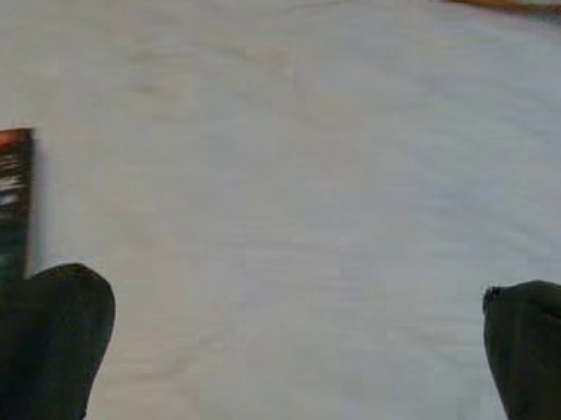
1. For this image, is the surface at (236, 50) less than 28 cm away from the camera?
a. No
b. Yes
a
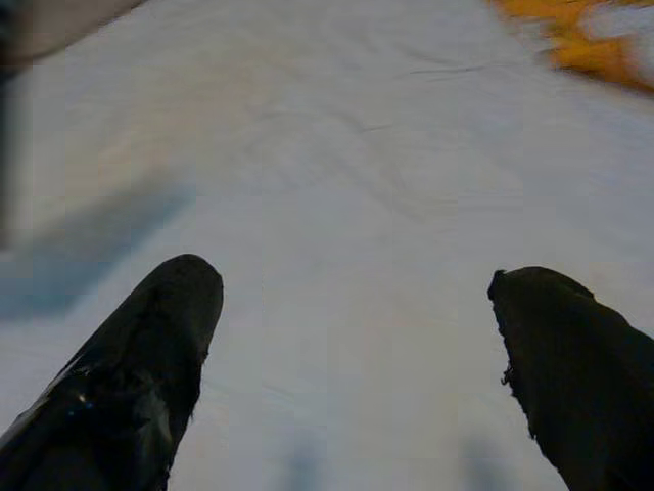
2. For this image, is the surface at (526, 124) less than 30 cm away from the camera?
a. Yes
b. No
b
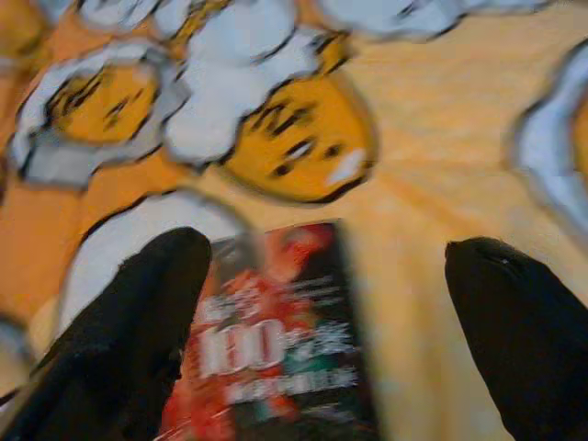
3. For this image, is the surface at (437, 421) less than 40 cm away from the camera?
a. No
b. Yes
b
